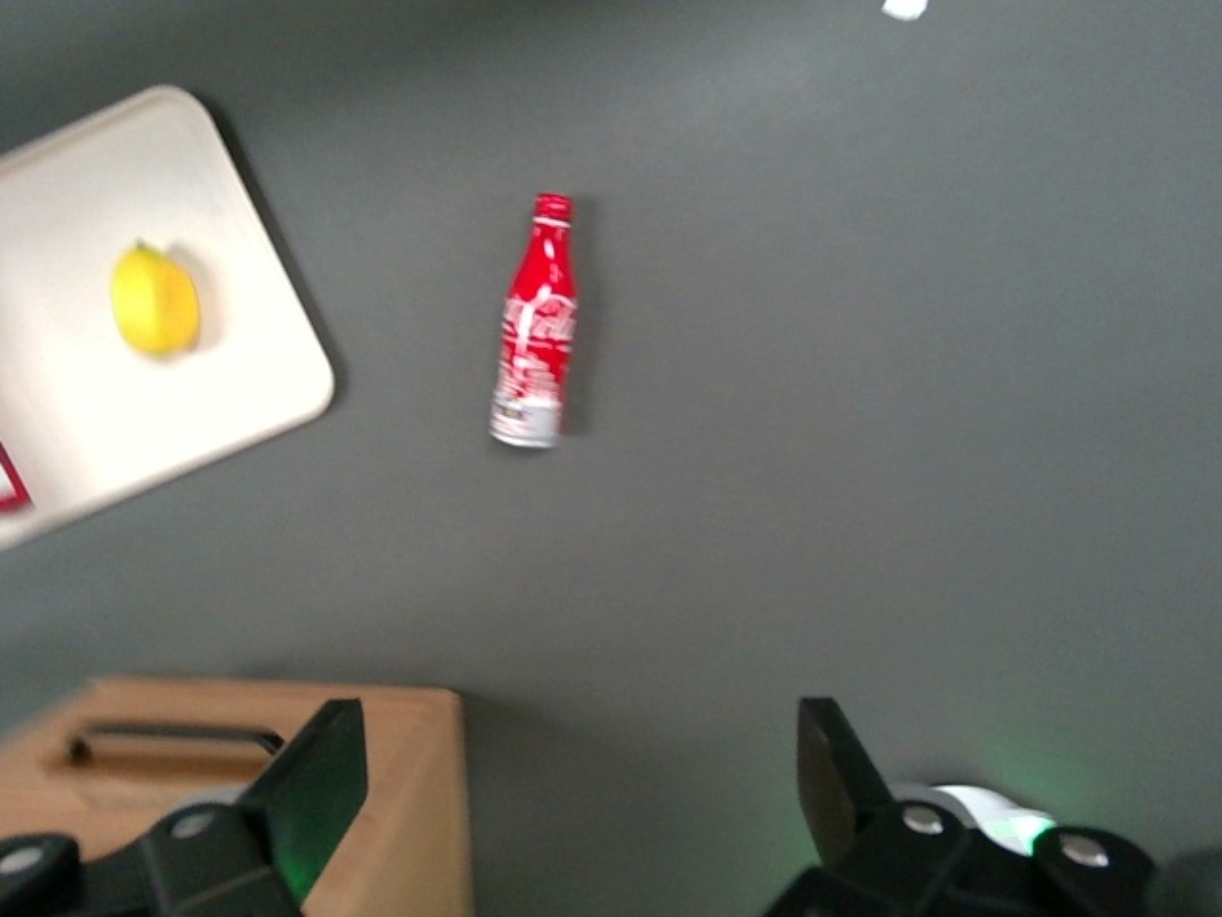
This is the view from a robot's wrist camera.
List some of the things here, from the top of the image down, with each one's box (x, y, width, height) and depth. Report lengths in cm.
1. white tray: [0, 88, 334, 460], 56.8 cm
2. red coca-cola bottle: [491, 193, 86, 254], 51.5 cm
3. yellow lemon: [111, 243, 89, 112], 51.3 cm
4. red and white object: [0, 445, 31, 67], 56.5 cm
5. wooden box: [0, 678, 474, 239], 48.0 cm

